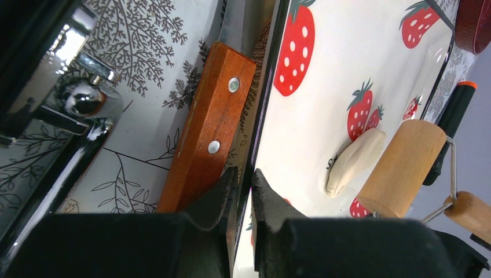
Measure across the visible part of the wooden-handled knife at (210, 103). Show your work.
Physical size ≈ 2.3 cm
Edges: (193, 98), (240, 114)
Size in the image = √((240 - 193)² + (114 - 98)²) = 50 px
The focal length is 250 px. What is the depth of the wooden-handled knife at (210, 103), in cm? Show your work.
Distance from the camera = focal length × physical size / size in the image = 250 × 2.3 / 50 = 11.5 cm
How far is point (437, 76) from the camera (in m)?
0.379
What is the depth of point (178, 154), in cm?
11.4
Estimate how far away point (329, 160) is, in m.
0.241
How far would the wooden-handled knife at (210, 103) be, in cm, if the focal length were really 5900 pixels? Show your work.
Distance from the camera = focal length × physical size / size in the image = 5900 × 2.3 / 50 = 271.4 cm
